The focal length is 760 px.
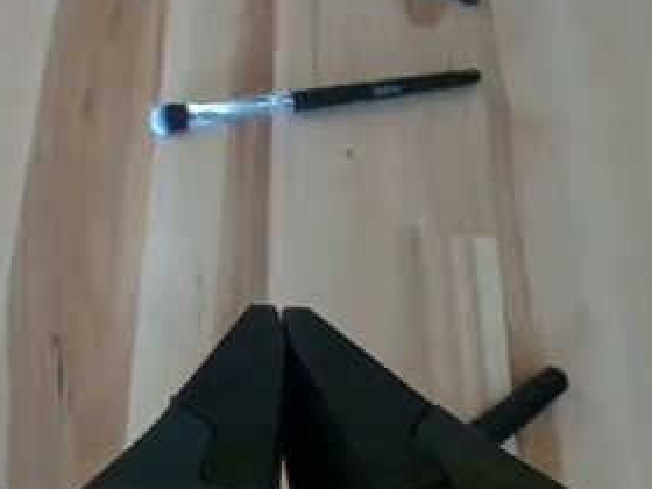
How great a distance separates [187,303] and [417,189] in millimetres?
100

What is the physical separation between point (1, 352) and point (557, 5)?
0.28m

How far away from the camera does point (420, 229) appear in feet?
0.94

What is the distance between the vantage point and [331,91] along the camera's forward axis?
0.29m

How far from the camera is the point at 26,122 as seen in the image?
259 mm

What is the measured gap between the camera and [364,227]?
28.1 centimetres

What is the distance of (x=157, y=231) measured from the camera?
25.8cm

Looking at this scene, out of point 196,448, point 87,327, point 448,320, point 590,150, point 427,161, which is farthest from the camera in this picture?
point 590,150

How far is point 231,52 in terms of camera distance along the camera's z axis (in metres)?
0.29

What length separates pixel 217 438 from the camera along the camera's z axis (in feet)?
0.22

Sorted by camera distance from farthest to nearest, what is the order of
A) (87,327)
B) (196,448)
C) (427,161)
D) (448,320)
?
1. (427,161)
2. (448,320)
3. (87,327)
4. (196,448)

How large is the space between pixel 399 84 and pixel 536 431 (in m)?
0.14

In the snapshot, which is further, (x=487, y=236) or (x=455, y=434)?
(x=487, y=236)

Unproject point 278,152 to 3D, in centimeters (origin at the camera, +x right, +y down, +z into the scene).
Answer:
(-1.9, -3.4, 28.2)

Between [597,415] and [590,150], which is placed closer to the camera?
[597,415]

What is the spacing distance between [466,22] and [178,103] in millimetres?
133

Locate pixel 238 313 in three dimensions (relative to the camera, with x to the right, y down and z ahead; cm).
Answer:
(-3.0, 2.3, 25.6)

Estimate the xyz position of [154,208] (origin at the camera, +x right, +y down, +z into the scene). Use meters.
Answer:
(-0.061, -0.013, 0.261)

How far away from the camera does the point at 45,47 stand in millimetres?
271

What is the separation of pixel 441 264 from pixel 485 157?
0.170 ft

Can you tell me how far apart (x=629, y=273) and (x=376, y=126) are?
111 millimetres

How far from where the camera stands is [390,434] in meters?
0.07
